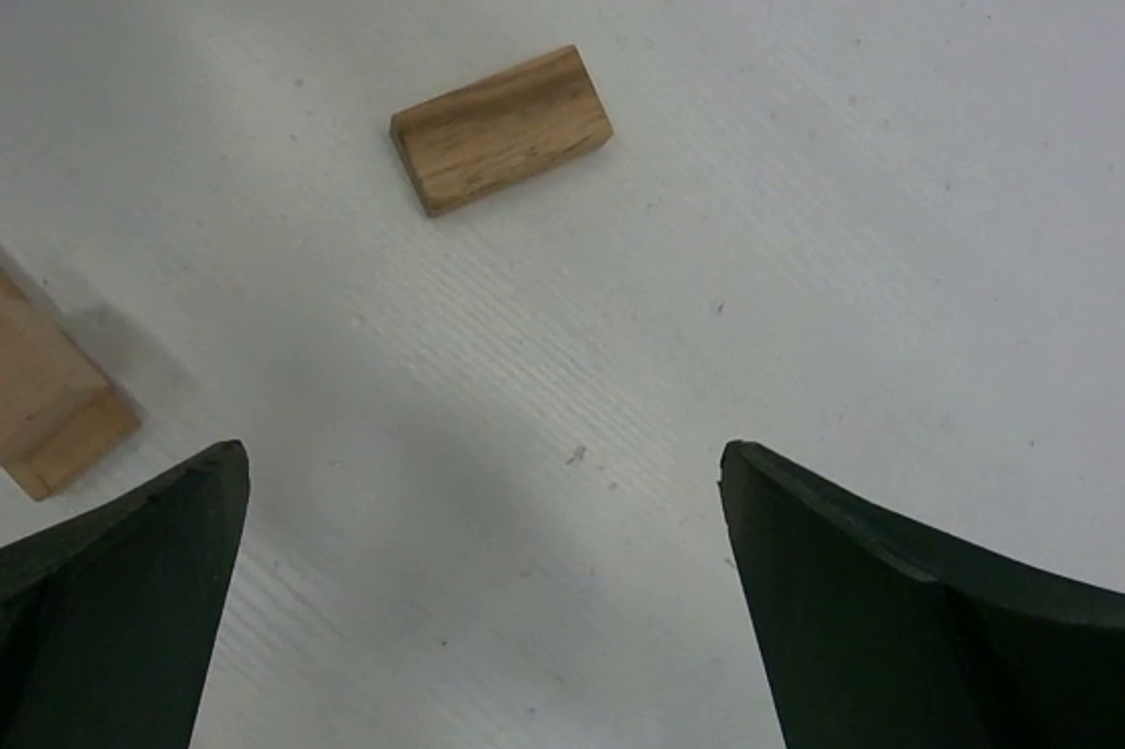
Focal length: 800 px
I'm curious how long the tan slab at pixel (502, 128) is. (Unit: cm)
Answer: 6.1cm or so.
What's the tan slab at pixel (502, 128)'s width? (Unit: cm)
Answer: Approximately 3.2cm.
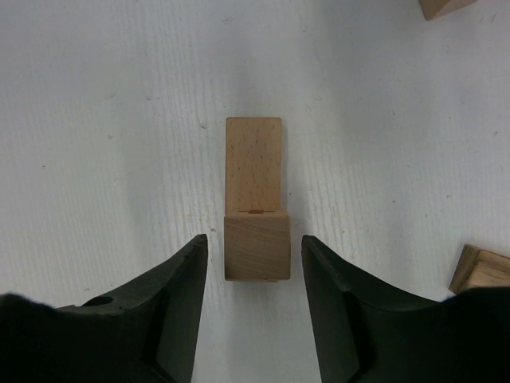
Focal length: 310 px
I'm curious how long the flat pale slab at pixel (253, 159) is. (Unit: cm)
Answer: 8.4cm or so.
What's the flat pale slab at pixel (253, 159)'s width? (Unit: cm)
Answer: Approximately 3.0cm.
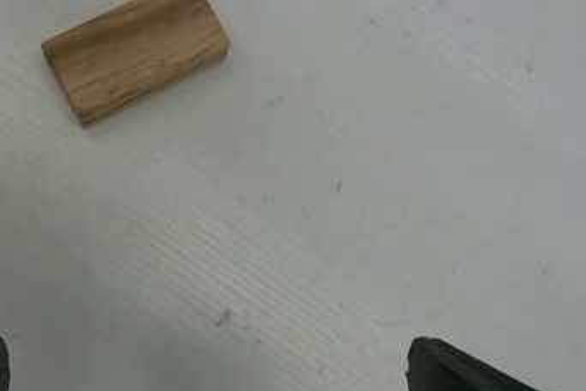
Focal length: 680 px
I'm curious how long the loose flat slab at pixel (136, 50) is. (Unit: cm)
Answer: 6.0cm or so.
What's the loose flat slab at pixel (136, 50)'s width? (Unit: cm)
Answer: Approximately 3.2cm.
